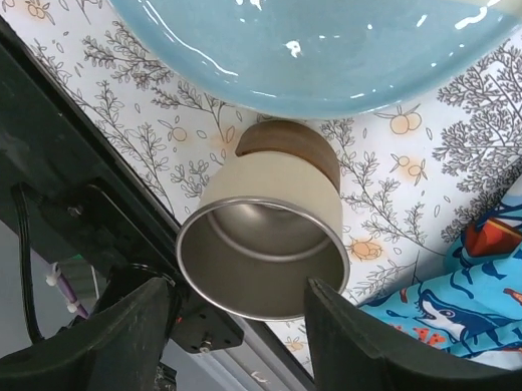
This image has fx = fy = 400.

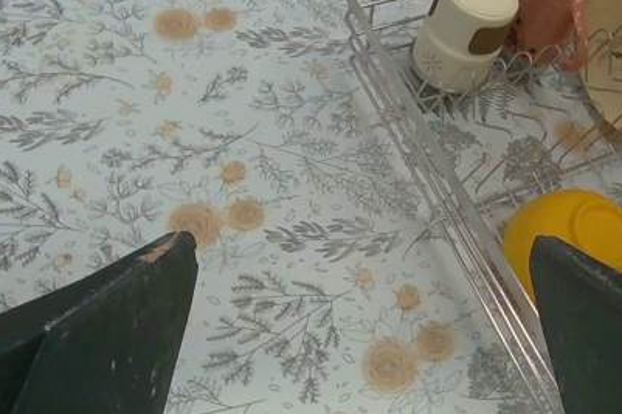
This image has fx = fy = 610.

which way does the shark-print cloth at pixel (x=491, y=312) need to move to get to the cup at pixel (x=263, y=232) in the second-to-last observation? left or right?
left

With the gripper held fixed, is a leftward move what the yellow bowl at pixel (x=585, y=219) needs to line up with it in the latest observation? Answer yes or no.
yes

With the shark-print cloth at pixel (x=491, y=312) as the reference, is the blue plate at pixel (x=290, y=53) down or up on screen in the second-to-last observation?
up

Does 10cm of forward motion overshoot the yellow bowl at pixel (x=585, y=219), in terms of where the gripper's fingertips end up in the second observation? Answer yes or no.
no

